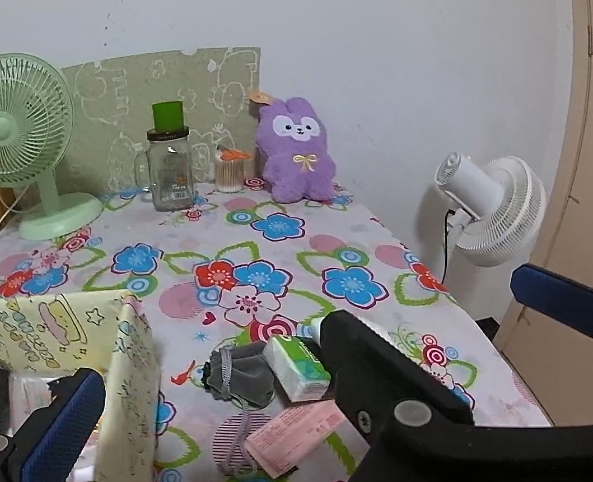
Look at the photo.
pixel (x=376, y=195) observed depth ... 86.0 centimetres
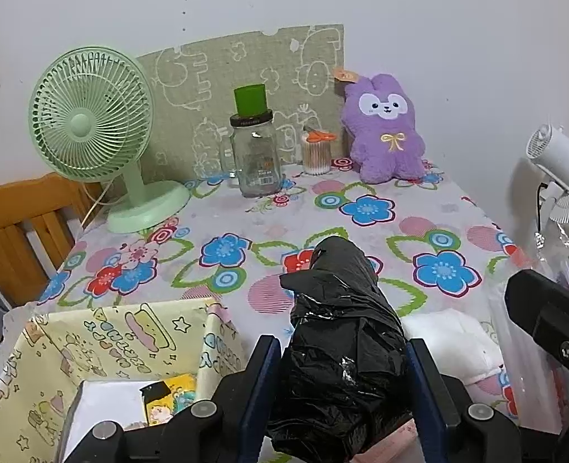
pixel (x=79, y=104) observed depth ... 40.6 centimetres
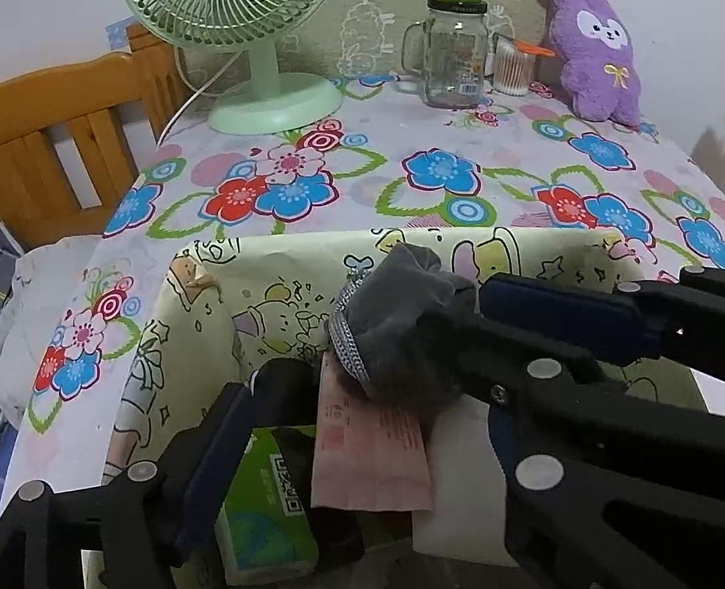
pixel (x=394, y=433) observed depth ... 14.2 centimetres
